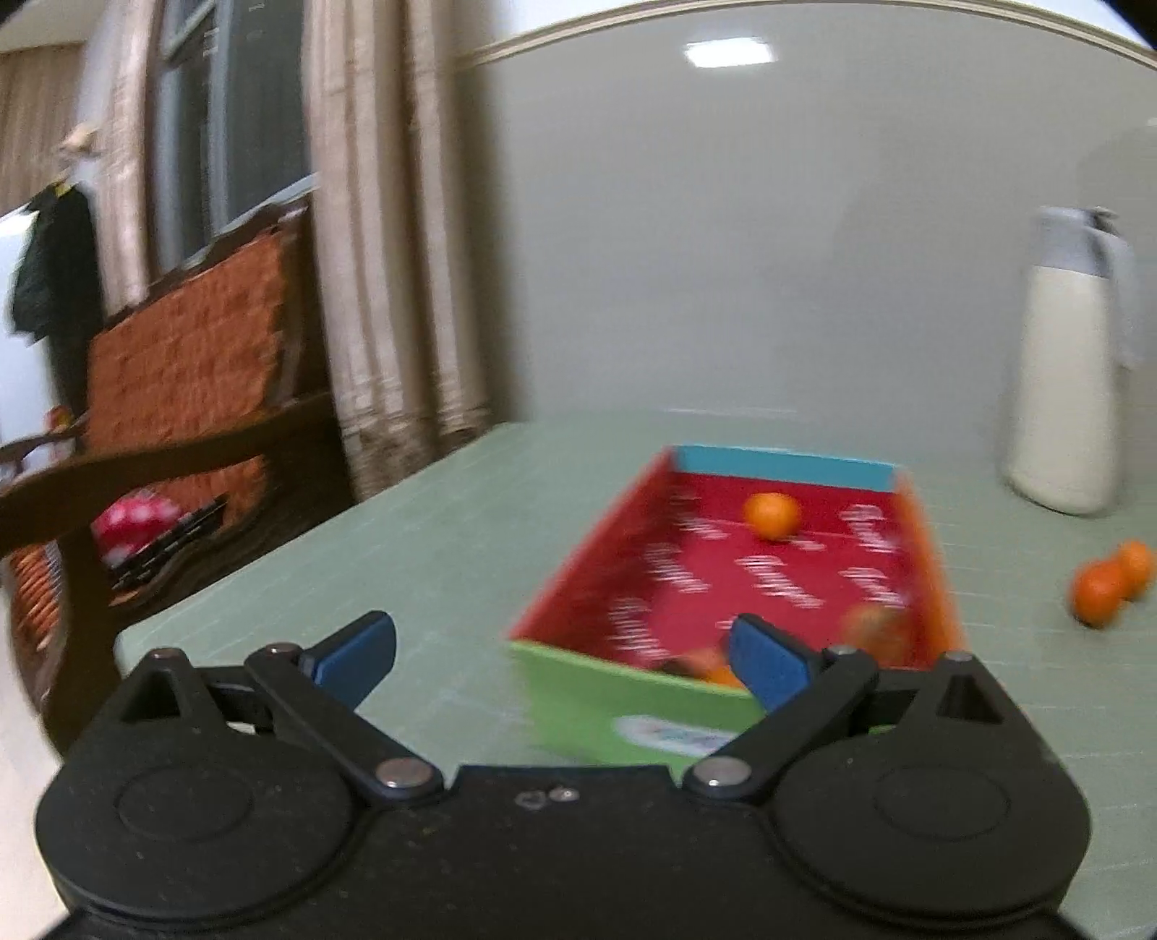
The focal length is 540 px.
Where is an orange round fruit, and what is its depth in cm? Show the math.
Pixel: (773, 517)
Opposite edges: (772, 492), (772, 540)
Size in the image = 540 - 492 = 48 px
True size: about 3.1 cm
Depth = focal length * true size / size in the image = 540 * 3.1 / 48 = 34.9 cm
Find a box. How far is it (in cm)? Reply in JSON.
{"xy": [664, 573], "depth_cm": 32.2}
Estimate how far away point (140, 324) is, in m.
1.04
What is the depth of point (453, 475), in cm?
52.4
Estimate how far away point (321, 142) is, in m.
0.57
